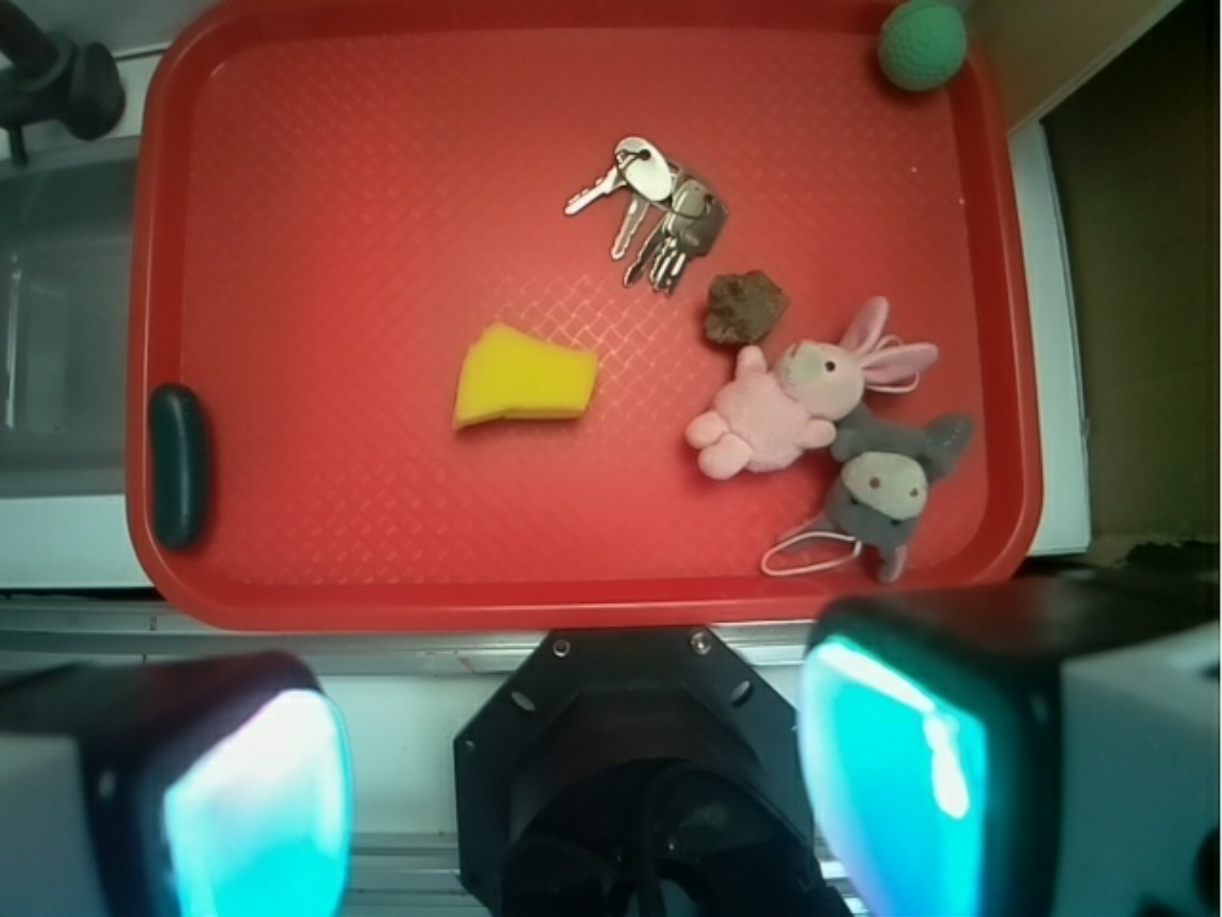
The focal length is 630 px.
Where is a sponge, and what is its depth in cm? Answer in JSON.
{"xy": [524, 377], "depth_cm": 26.6}
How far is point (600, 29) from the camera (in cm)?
29.1
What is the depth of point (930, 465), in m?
0.265
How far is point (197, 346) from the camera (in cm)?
28.3
